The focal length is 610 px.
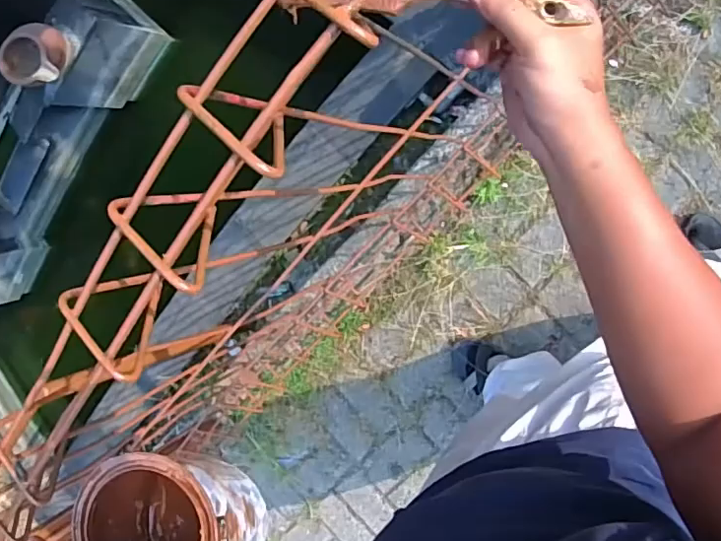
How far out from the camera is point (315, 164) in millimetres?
1749

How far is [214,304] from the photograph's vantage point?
1973 millimetres

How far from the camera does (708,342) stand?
1.022ft

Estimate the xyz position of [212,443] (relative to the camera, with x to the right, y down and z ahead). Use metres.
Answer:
(-0.386, 0.447, 1.506)

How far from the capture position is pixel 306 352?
1454mm

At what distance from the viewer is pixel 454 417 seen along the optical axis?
1.360 meters

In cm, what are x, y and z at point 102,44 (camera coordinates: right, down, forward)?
(-89.9, -84.2, 194.1)

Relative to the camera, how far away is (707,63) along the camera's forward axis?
104.5cm

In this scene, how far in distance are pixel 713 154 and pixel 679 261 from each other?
3.094ft

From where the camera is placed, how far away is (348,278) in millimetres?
1343

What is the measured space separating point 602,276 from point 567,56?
0.131 m

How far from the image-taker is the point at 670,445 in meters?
0.329

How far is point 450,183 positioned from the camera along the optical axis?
1242 millimetres

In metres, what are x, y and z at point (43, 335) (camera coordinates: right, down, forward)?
(-1.780, 0.323, 3.076)
